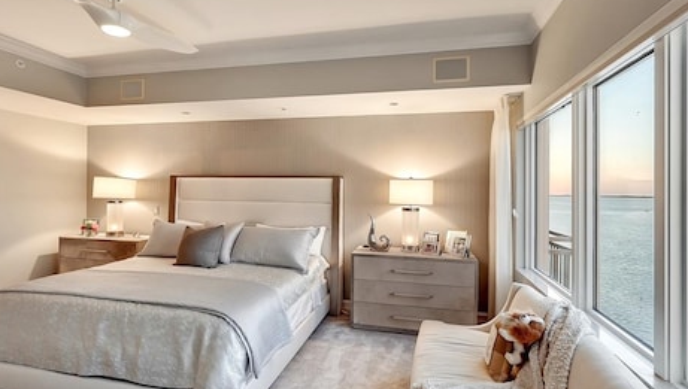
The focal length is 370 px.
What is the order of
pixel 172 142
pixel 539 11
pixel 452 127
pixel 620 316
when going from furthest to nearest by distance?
pixel 172 142 > pixel 452 127 > pixel 539 11 > pixel 620 316

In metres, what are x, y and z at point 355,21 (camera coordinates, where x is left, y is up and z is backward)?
(-0.10, 1.32, -2.77)

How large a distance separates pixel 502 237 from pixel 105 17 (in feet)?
10.9

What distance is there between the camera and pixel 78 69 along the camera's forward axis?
12.8 feet

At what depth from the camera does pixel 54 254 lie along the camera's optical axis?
4.69m

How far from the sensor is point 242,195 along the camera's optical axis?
4282 mm

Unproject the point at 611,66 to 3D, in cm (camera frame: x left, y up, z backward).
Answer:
(-120, 58, -160)

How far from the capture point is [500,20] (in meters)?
2.71

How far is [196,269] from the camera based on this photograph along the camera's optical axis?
3248 millimetres

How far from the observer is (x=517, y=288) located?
8.08 feet

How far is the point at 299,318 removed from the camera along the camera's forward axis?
310 cm

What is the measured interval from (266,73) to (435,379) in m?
2.86

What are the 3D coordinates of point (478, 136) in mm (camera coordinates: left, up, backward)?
(-1414, 618, -3837)

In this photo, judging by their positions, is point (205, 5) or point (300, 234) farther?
point (300, 234)

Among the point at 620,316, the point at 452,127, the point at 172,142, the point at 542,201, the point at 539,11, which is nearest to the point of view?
the point at 620,316

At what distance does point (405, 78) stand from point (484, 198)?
156 centimetres

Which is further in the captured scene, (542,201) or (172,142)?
(172,142)

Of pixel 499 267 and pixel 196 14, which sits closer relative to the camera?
pixel 196 14

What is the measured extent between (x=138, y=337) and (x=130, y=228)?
3.12 meters

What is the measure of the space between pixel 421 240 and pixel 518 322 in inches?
80.9

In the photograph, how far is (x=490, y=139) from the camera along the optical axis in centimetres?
380

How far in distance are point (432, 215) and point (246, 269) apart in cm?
196

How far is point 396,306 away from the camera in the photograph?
3543 millimetres
